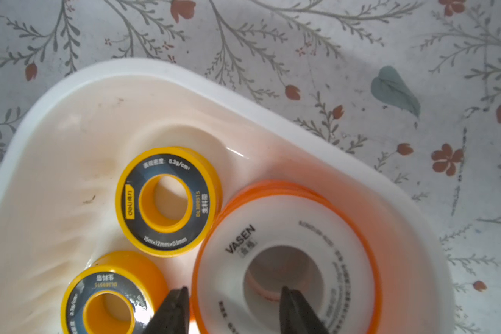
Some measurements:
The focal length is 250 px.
**Question:** In this image, is the top orange roll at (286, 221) less than 5.2 centimetres from the tips of the fingers? (Y/N)
**Answer:** Y

